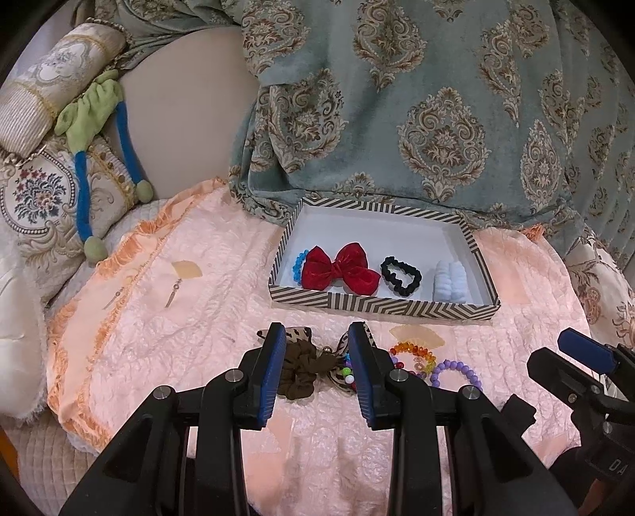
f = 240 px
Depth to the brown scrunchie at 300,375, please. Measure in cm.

The brown scrunchie at 300,375 sits about 22.6 cm away.

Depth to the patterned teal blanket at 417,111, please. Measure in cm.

The patterned teal blanket at 417,111 sits about 40.4 cm away.

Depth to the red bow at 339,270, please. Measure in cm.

The red bow at 339,270 sits about 33.8 cm away.

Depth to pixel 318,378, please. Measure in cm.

Pixel 318,378 sits about 24.8 cm away.

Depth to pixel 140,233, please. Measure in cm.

Pixel 140,233 sits about 41.1 cm away.

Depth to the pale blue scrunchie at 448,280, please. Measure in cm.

The pale blue scrunchie at 448,280 sits about 31.3 cm away.

